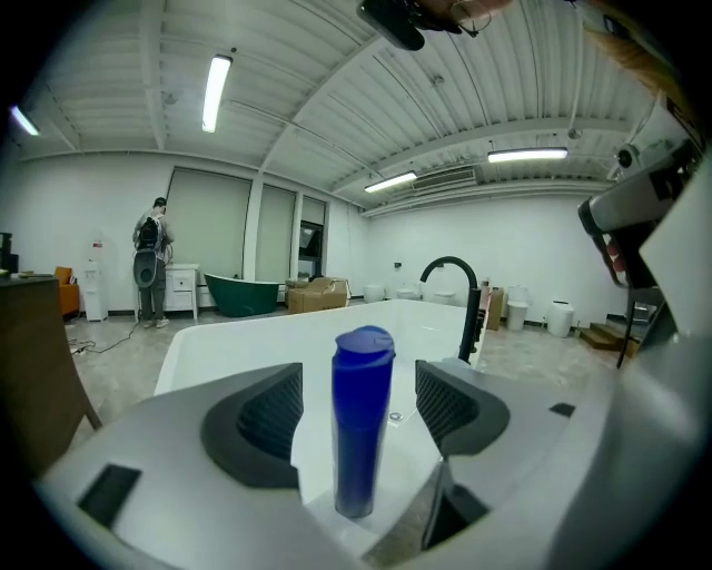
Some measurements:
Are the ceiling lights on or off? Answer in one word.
On
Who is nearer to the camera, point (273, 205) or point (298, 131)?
Point (298, 131).
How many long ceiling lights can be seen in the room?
Four long ceiling lights can be seen.
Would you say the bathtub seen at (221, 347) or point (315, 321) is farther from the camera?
Point (315, 321) is the farther one.
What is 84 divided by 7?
It is 12.
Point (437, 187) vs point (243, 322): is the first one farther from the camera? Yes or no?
yes
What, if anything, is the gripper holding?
The gripper doesn't appear to be holding anything yet, but a blue bottle-like object is between its open jaws.
